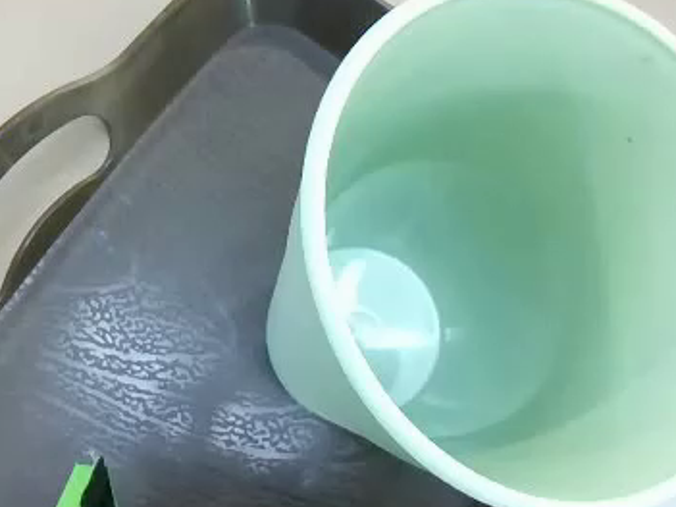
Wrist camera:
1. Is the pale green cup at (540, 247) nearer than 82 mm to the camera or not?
no
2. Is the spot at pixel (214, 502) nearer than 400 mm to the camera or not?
yes
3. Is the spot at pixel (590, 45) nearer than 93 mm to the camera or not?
no
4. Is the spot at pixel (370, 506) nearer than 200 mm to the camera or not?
no
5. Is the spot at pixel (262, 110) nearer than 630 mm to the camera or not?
yes
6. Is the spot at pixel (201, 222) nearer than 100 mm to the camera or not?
no
